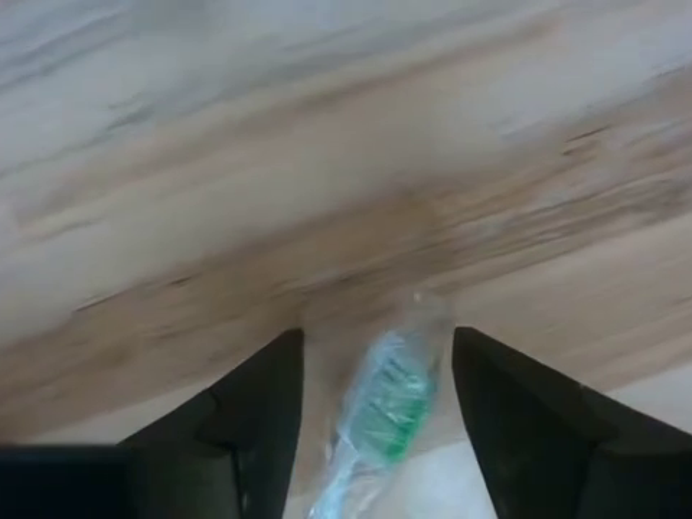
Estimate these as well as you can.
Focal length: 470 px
**I'd like the distance from the camera to pixel (x=534, y=33). Measure in centimeters.**
Roughly 9.3 cm.

**How far off is pixel (x=682, y=325) from pixel (x=611, y=241)? Measure in centimeters.**
3.4 cm or so.

**Pixel (x=682, y=325) vs pixel (x=88, y=166): is the first one nearer the camera?**
No

**I want to know how far pixel (x=319, y=64) is from pixel (x=534, y=33). Measure in centimeters.**
It's about 4.3 cm.

**I need the actual distance from pixel (x=385, y=366) to pixel (x=287, y=123), not the on-screen one. Measure in centimeters.**
About 6.1 cm apart.

